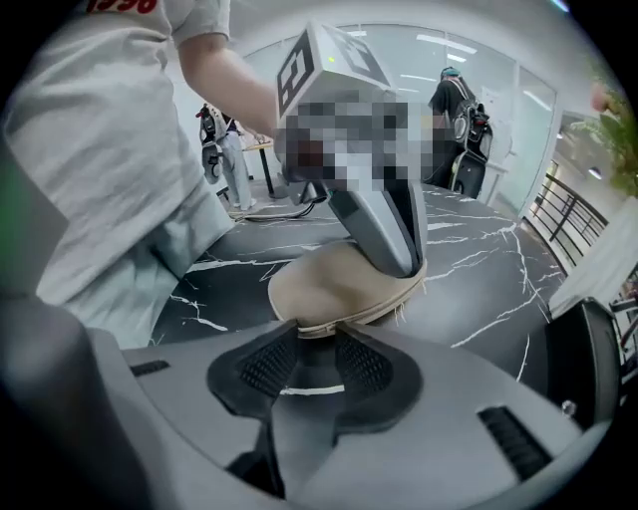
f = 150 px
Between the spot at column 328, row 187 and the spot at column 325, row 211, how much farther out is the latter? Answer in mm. 177 millimetres.
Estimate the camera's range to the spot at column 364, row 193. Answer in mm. 102 millimetres.
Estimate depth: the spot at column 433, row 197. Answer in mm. 315 millimetres.
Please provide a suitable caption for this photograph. A gripper reaches towards a rounded beige item on a black, white-veined table while a person stands alongside.
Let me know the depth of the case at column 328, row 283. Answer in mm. 114 millimetres.
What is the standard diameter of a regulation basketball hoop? A regulation basketball hoop has an inside diameter of 18 inches, or about 45.7 centimetres.
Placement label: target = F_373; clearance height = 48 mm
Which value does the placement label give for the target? F_373
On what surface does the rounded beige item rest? The rounded beige item rests on a black table with white veins.
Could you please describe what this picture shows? The picture shows a wide-angle indoor view in which a person in a light T-shirt holds a handheld device bearing black-and-white markers near a soft-looking beige item on a dark table, with gripper jaws in the foreground and other people in the background.
